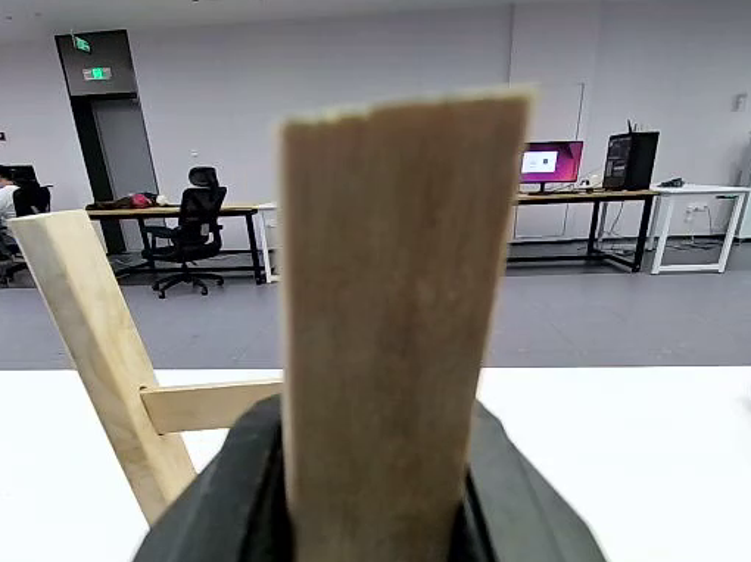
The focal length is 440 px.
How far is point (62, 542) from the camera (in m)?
0.300
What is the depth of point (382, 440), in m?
0.059
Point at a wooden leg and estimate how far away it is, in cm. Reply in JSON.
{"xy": [59, 244], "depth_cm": 14.4}
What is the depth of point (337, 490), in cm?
6.1
